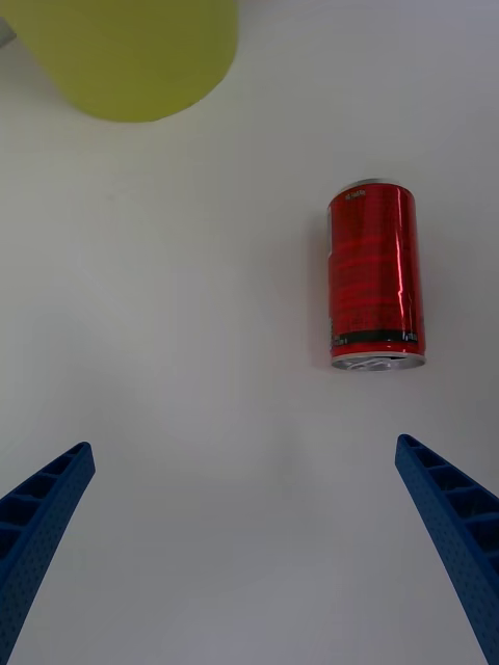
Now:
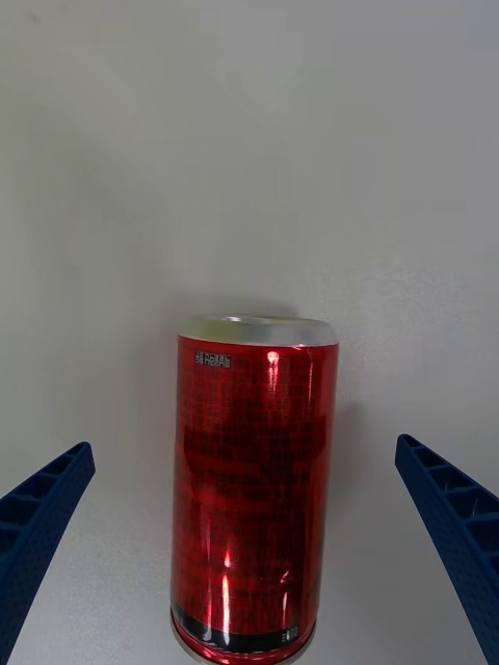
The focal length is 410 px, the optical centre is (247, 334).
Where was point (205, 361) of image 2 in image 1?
[351, 196]
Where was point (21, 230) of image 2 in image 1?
[230, 184]
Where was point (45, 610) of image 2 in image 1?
[235, 402]
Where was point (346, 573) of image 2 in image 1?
[441, 369]
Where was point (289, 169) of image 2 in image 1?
[374, 146]
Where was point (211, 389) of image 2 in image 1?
[355, 207]
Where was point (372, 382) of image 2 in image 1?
[438, 248]
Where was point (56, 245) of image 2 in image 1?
[249, 190]
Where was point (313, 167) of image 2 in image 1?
[387, 145]
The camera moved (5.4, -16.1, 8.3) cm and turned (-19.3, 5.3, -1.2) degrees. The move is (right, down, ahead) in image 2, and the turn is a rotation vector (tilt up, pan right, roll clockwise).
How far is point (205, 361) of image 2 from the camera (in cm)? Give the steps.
Same point in image 1: (351, 196)
Lens distortion: small
With the camera's turn undone = (351, 196) rotated by (19.3, -5.3, 1.2) degrees = (332, 23)
Shift in y = 23 - 361 = -338 px
Pixels from centre = 23 - 334 = -311 px
Depth = (focal length * move down - pixels from centre * move ahead) / shift = (410 * (-16.1) - (-311) * 8.3) / (-338) = (-6601 - (-2581.3)) / (-338) = -4019.7 / (-338) = 11.9 cm
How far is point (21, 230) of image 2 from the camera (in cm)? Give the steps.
Same point in image 1: (230, 184)
Lens distortion: small
With the camera's turn undone = (230, 184) rotated by (19.3, -5.3, 1.2) degrees = (189, -6)
Shift in y = -6 - 230 = -236 px
Pixels from centre = -6 - 334 = -340 px
Depth = (focal length * move down - pixels from centre * move ahead) / shift = (410 * (-16.1) - (-340) * 8.3) / (-236) = (-6601 - (-2822)) / (-236) = -3779 / (-236) = 16.0 cm
